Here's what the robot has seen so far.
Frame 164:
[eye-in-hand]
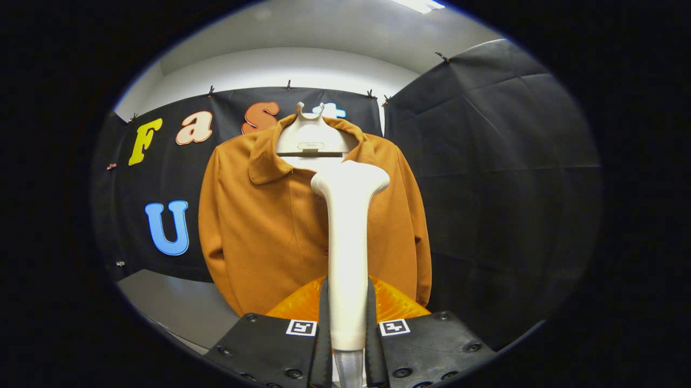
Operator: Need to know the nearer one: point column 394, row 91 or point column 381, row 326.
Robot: point column 381, row 326
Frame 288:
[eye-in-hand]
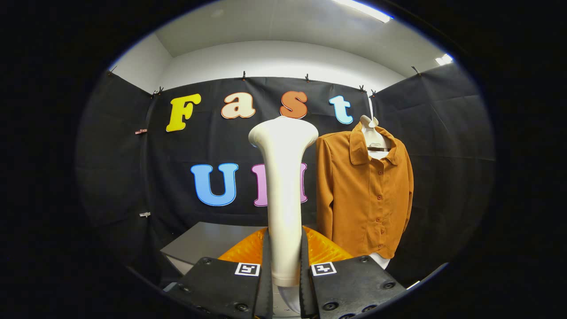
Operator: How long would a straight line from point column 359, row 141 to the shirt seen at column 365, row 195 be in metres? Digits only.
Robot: 0.201
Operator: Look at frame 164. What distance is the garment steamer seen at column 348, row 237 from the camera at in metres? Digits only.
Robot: 0.130
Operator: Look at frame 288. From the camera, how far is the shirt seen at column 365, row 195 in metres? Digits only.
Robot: 0.418
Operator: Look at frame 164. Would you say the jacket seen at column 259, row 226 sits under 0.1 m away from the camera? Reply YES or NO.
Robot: NO
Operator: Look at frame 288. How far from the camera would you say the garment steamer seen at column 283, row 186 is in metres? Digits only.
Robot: 0.132
